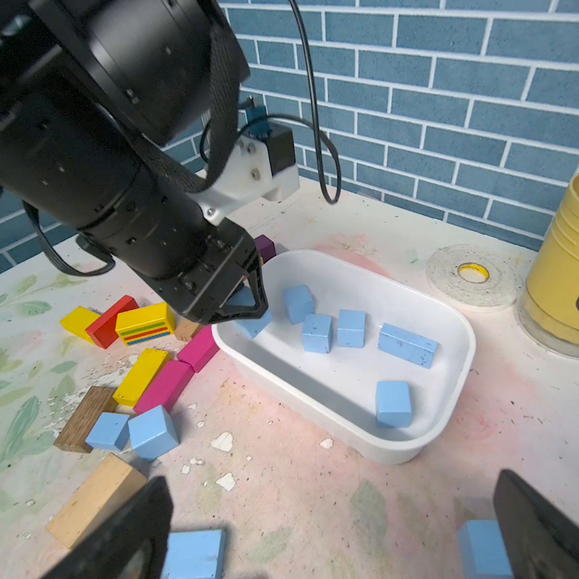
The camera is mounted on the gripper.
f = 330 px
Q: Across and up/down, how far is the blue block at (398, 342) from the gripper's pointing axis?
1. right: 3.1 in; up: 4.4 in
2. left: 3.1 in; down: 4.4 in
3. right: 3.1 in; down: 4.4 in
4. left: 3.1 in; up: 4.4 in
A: 3
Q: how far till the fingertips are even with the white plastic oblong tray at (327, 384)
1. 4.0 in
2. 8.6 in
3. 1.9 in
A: 2
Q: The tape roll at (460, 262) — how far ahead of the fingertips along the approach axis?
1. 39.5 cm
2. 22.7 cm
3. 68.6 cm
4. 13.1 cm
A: 1
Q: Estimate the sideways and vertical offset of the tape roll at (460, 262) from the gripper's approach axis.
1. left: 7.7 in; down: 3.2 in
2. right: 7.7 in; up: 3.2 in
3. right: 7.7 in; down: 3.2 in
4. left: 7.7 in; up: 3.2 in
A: 3
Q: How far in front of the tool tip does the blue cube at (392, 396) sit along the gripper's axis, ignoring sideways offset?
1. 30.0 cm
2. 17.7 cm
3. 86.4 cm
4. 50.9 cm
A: 2
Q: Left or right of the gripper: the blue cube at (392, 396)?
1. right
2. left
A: 1
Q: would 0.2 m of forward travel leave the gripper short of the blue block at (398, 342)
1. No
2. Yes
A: 2
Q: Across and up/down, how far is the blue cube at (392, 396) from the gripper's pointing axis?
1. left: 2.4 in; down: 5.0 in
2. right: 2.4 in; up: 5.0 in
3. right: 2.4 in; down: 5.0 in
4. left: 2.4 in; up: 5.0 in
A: 3
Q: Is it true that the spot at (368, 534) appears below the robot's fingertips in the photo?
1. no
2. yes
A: 2
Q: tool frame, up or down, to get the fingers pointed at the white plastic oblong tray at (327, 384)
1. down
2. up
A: 1
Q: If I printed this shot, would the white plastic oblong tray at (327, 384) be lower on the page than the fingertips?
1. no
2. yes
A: 1
